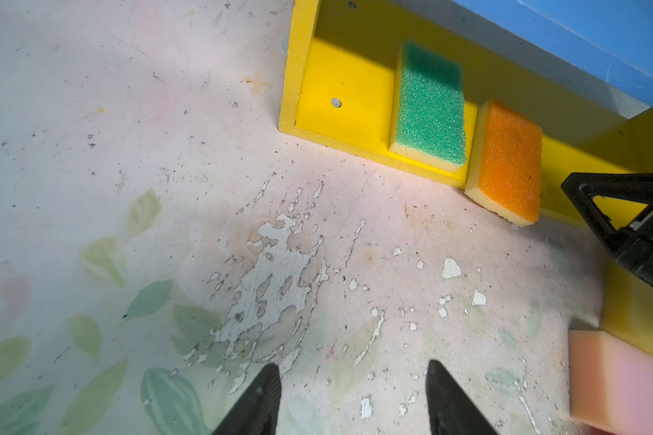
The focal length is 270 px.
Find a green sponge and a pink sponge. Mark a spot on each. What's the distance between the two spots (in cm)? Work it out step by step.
Green sponge: at (428, 136), depth ~ 23.7 cm
Pink sponge: at (626, 389), depth ~ 22.7 cm
Difference across the image ~ 26.3 cm
Depth difference = 23.7 - 22.7 = 1.0 cm
Straight-line distance = sqrt(difference across the image**2 + depth difference**2) = sqrt(26.3**2 + 1.0**2) = 26.3 cm
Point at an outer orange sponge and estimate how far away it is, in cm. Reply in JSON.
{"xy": [507, 144], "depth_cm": 26.5}
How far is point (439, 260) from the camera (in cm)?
24.1
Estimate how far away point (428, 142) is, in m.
0.236
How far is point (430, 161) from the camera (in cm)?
24.7
